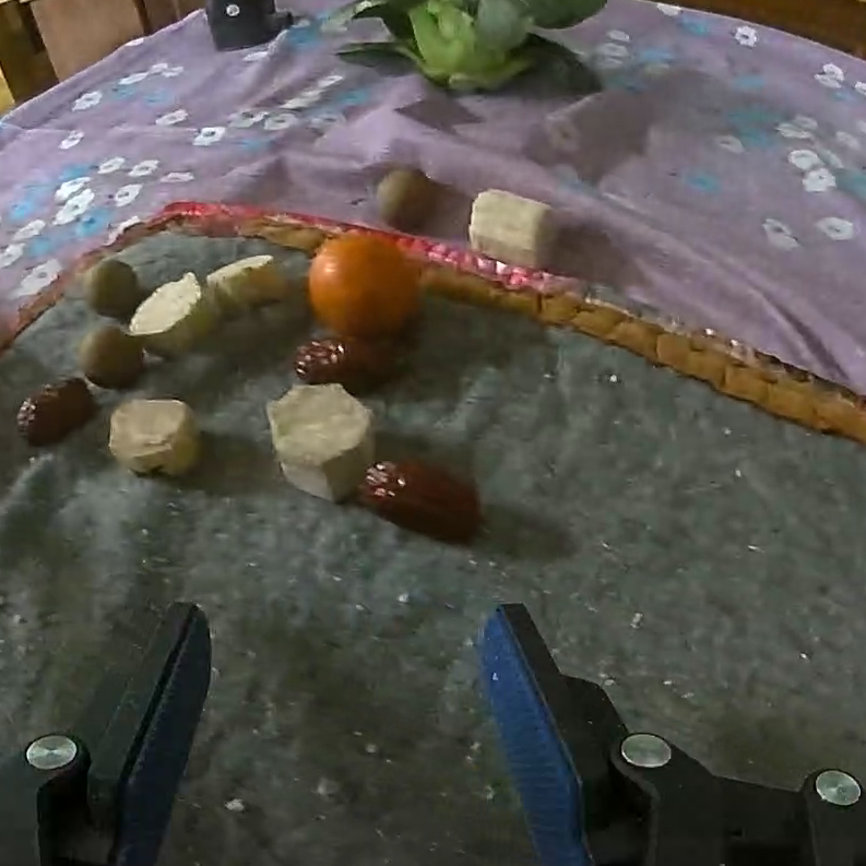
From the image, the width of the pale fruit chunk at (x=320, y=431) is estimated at 0.027 meters.
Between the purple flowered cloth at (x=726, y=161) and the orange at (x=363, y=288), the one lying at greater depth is the purple flowered cloth.
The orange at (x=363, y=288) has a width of 0.035 meters.
